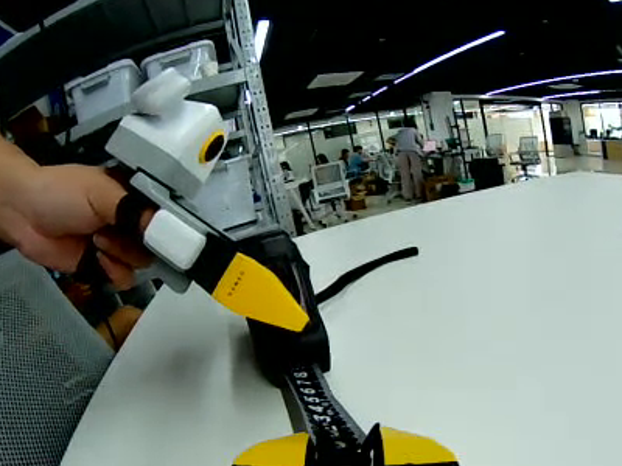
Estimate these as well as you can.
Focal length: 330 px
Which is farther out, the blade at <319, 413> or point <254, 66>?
point <254, 66>
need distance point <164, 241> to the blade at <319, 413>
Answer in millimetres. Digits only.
117
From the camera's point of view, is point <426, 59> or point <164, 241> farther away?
point <426, 59>
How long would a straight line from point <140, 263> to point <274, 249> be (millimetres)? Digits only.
91
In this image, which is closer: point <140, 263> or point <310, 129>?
point <140, 263>
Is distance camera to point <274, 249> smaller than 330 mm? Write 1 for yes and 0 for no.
1
